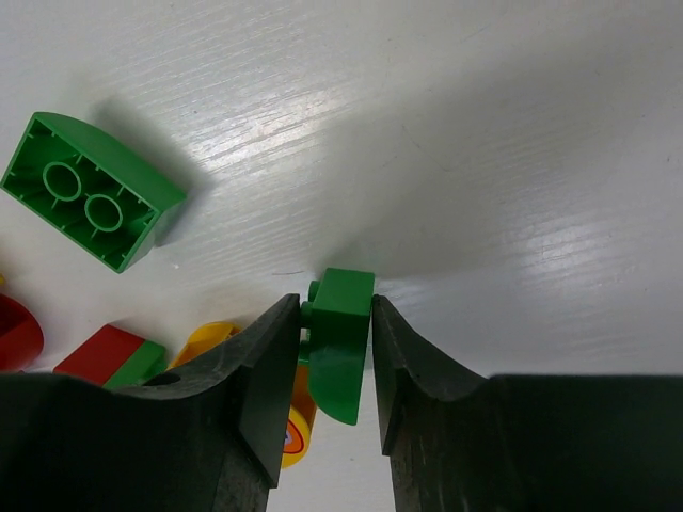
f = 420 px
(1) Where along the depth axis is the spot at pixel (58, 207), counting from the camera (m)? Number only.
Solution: 0.142
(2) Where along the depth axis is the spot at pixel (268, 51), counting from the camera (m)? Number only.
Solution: 0.135
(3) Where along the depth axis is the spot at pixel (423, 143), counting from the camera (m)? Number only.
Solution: 0.141
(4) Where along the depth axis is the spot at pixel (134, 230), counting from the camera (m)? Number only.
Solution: 0.150
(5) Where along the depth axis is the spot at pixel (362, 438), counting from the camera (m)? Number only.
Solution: 0.195
